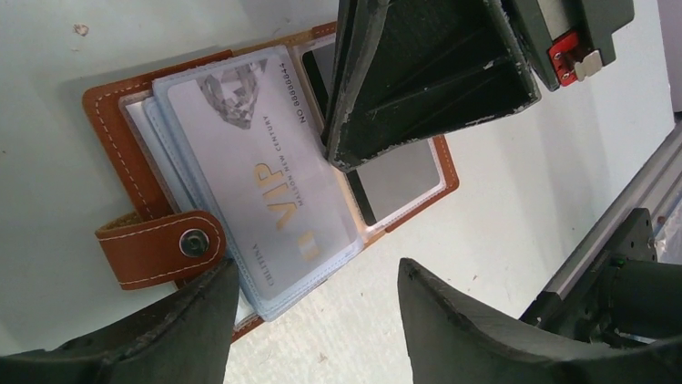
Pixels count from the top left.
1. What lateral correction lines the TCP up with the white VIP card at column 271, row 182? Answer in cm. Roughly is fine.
left 2 cm
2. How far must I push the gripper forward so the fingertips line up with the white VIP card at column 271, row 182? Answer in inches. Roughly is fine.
approx. 1 in
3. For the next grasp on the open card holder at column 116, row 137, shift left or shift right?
left
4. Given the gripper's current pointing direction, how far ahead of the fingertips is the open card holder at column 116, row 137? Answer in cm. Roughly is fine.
approx. 2 cm
